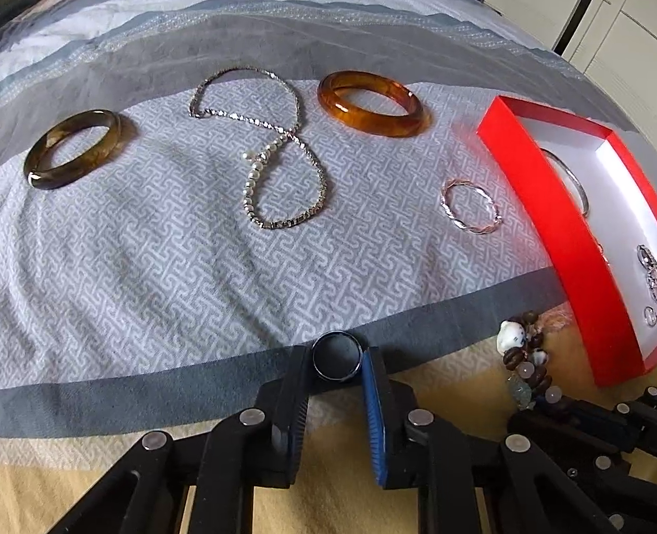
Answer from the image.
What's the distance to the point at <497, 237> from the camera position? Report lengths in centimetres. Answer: 16.2
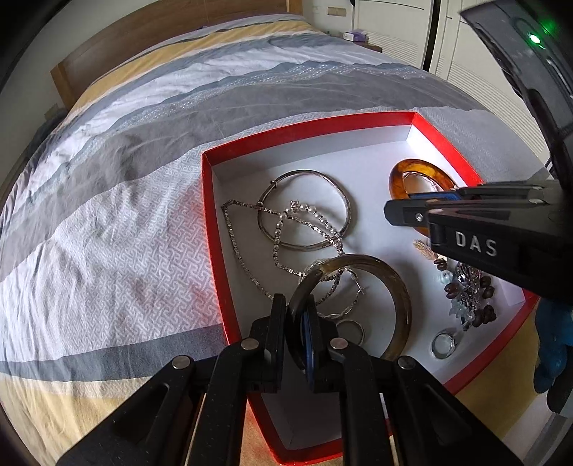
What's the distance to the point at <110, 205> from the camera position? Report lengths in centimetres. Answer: 17.6
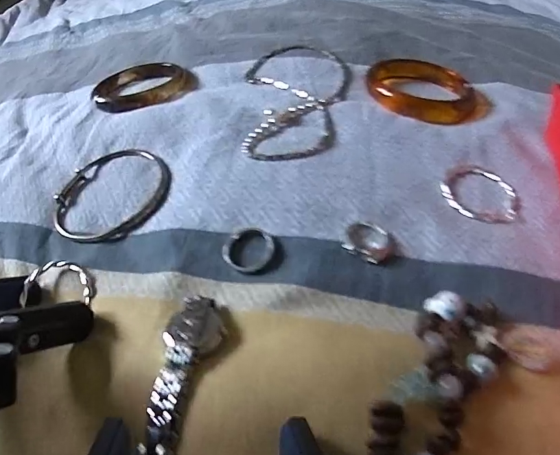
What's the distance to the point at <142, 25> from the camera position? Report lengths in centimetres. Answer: 47.2
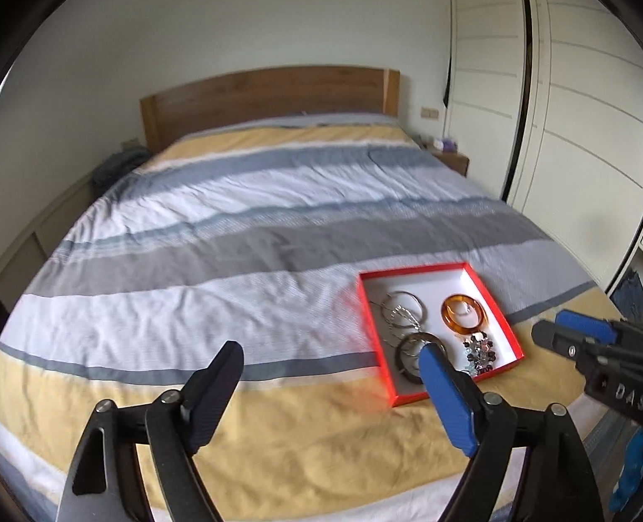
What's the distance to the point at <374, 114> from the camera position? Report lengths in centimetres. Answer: 151.7
